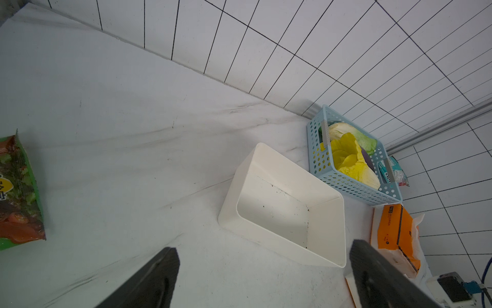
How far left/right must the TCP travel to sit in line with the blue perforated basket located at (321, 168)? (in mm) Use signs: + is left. -167
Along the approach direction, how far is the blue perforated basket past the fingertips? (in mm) 306
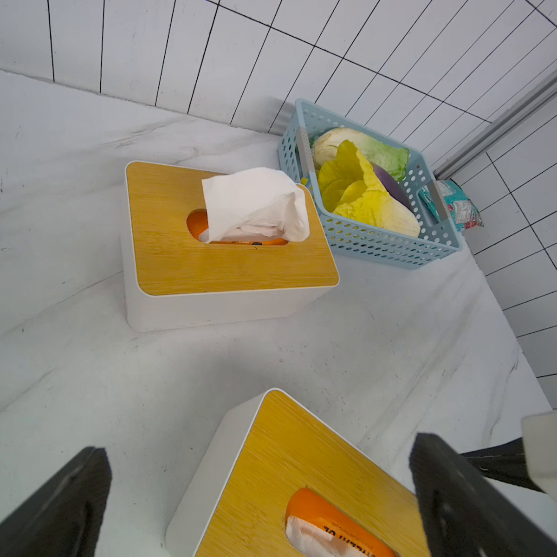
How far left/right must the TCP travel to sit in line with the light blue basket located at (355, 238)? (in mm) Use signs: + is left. -162
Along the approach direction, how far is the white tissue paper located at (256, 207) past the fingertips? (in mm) 196
